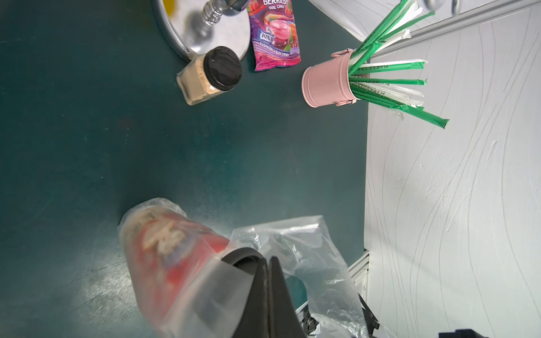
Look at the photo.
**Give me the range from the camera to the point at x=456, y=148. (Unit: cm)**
The camera is separated from the point at x=456, y=148 by 54.3 cm.

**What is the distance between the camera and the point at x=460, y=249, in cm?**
The range from the camera to the point at x=460, y=249 is 55.1 cm.

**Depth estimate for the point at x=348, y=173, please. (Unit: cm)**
Measured from the camera, the point at x=348, y=173 is 61.4 cm away.

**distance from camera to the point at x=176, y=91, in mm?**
From where the picture was taken, the point at x=176, y=91 is about 273 mm away.

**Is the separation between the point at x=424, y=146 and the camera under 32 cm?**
No.

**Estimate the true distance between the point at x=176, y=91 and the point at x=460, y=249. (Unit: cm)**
The distance from the point at x=176, y=91 to the point at x=460, y=249 is 81.9 cm.

